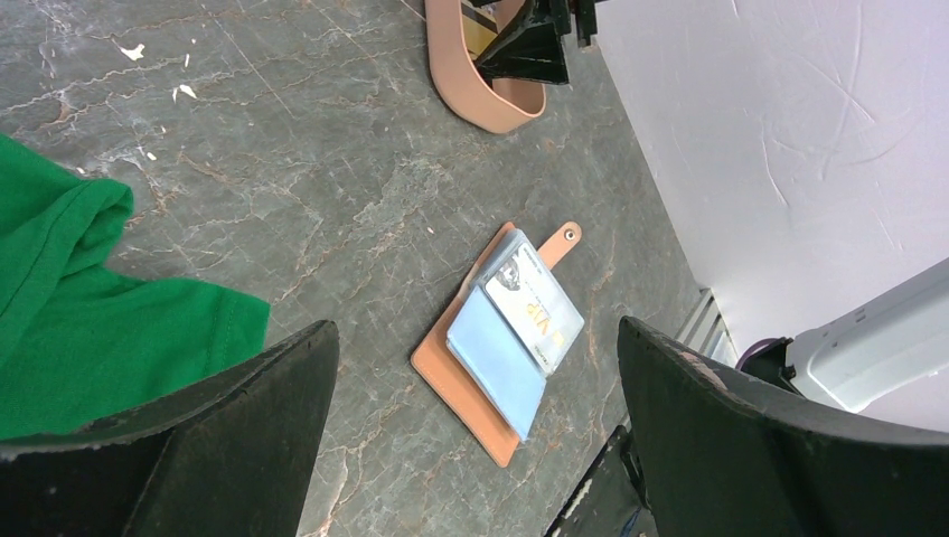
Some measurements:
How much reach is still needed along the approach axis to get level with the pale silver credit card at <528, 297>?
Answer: 0.131 meters in the pointing direction.
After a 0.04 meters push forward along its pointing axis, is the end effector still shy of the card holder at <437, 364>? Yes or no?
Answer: Yes
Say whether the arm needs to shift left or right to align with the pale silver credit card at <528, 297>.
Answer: Easy: right.
